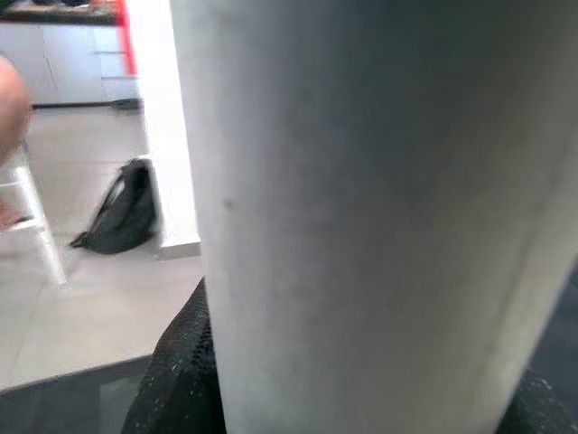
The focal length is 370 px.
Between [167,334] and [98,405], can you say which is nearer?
[167,334]

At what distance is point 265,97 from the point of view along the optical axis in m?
0.044

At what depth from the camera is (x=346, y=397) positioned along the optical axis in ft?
0.200

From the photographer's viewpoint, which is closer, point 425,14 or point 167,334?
point 425,14

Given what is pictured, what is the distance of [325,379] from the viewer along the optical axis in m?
0.060

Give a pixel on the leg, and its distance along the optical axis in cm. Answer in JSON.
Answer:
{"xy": [361, 226], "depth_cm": 4.8}

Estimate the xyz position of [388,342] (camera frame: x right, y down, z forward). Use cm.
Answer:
(1.5, 1.9, 5.5)

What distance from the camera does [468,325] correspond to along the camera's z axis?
55 mm

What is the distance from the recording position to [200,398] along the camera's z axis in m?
0.063

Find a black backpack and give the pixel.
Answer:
(117, 222)

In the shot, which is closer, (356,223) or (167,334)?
(356,223)

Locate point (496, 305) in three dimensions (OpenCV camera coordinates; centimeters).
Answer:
(3.1, 1.3, 5.4)

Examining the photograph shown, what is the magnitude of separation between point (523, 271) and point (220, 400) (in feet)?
0.176

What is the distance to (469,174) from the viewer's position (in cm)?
4.4

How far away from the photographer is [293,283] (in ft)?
0.175

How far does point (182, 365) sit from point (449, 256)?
46 millimetres

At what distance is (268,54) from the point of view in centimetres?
4.2
